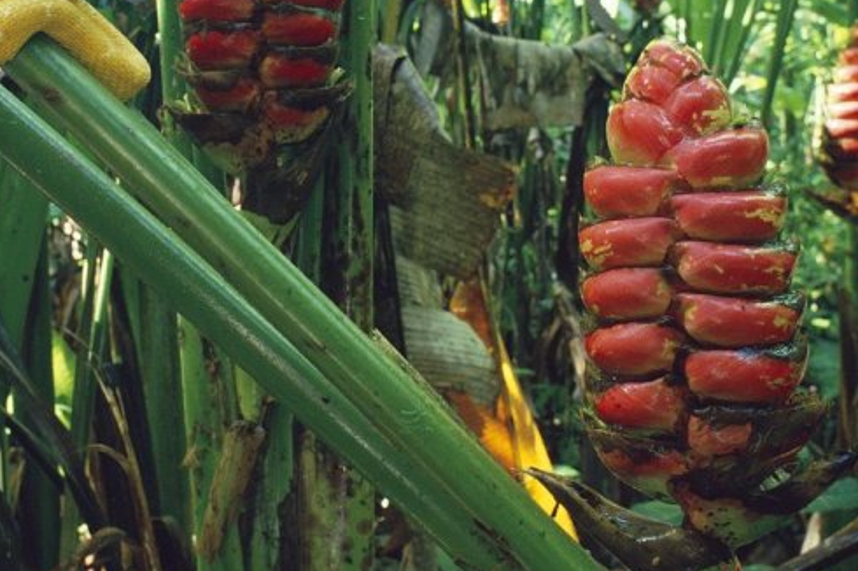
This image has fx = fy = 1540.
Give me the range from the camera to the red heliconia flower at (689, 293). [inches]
22.6 inches
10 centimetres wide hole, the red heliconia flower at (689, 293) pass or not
Yes
